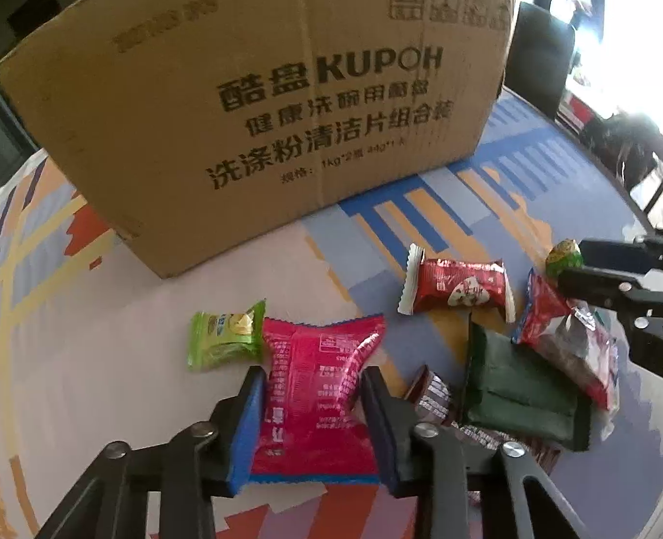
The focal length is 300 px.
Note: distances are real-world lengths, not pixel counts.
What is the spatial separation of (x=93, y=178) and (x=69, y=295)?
0.14 meters

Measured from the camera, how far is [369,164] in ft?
0.51

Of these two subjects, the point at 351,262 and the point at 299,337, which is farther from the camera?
the point at 351,262

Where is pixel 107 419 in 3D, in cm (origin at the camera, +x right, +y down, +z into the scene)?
(-12.3, 8.0, 11.5)

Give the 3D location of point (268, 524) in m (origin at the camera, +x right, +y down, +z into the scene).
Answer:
(-0.026, 0.111, 0.093)

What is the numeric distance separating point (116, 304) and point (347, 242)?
5.76 inches

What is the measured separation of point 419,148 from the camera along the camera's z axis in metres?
0.16

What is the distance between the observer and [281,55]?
84 mm

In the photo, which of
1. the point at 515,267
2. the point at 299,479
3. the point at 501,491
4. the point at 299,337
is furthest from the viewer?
the point at 515,267

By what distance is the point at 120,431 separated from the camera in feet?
0.37

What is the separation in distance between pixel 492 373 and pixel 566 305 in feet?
0.21

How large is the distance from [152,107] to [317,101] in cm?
6.3

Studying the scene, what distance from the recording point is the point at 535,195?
0.18 metres

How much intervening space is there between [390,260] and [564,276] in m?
0.10

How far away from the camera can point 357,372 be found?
0.11 meters

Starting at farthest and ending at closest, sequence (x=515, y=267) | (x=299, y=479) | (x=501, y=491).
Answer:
(x=515, y=267)
(x=299, y=479)
(x=501, y=491)

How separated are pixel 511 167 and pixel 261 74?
198mm

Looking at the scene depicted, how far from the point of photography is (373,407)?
9.2 cm

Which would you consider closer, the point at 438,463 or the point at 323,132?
the point at 438,463

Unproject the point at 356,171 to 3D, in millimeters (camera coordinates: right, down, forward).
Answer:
(14, -53, 154)

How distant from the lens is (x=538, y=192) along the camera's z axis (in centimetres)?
18.2

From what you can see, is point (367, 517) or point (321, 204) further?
point (321, 204)

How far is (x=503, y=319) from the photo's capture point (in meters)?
0.13
